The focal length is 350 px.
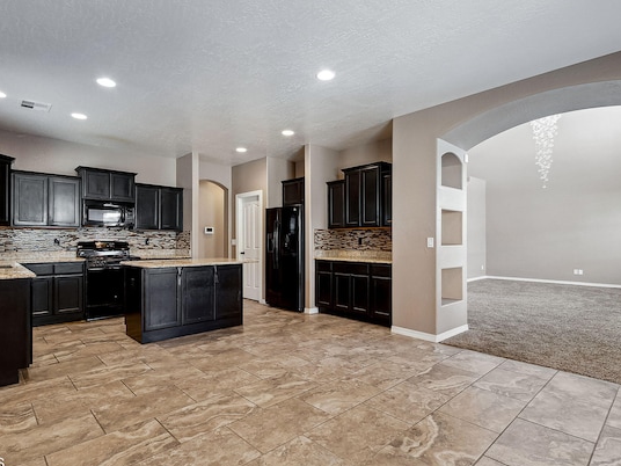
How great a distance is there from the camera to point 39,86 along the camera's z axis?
364cm

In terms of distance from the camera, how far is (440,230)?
4.69 m

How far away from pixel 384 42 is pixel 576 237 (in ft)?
30.8

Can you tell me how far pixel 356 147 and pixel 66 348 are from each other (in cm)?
516

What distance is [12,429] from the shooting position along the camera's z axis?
85.6 inches

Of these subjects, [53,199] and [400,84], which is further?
[53,199]

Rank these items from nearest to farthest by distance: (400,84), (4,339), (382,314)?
(4,339) < (400,84) < (382,314)

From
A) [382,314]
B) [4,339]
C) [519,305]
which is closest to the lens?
[4,339]

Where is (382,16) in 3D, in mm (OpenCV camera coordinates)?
(521, -1568, 2614)

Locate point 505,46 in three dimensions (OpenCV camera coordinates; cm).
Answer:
(162, -155, 304)

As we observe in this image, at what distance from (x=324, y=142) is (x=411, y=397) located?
4292mm

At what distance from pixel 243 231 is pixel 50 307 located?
143 inches

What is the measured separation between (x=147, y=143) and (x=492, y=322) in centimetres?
620

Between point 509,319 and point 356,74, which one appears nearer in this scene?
point 356,74

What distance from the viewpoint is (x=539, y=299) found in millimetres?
7469

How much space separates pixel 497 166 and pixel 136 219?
10155 mm

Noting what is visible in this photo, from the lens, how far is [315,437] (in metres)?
2.17

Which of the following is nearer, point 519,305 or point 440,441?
point 440,441

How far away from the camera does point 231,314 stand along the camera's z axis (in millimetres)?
4823

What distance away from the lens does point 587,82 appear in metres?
3.29

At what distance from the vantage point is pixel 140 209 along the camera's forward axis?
6209 mm

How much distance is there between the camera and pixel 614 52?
3.15 metres

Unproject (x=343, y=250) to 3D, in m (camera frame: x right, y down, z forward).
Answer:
(0.59, 0.33, 6.42)
